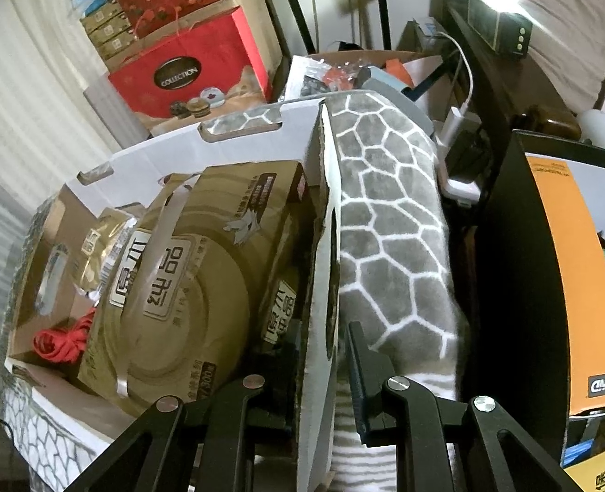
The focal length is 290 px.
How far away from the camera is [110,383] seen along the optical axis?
92mm

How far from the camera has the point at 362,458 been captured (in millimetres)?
105

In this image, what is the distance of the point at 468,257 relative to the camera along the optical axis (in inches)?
8.43

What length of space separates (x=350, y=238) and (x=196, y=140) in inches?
4.51

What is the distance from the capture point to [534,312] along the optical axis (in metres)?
0.094

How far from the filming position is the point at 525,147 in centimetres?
11.8

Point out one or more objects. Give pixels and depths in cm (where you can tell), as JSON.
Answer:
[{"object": "large gold tissue pack", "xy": [177, 298], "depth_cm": 10.2}, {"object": "grey patterned cloth", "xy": [389, 234], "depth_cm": 16.1}, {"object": "red cord", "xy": [64, 345]}, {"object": "black-and-orange box", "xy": [574, 280]}]

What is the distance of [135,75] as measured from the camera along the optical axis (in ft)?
1.522

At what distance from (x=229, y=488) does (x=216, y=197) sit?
0.113 m

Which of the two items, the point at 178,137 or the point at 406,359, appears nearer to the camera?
the point at 406,359

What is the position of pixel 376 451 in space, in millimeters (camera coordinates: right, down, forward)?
(33, 97, 105)

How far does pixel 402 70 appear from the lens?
506 mm

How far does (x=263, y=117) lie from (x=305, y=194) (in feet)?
0.501

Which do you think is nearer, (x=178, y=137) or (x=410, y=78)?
(x=178, y=137)

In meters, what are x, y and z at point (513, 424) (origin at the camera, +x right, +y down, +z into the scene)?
(0.055, 0.047, 0.048)

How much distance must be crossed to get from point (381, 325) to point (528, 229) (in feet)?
0.299

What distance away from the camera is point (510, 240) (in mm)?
133

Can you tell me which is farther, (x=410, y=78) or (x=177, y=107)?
(x=177, y=107)
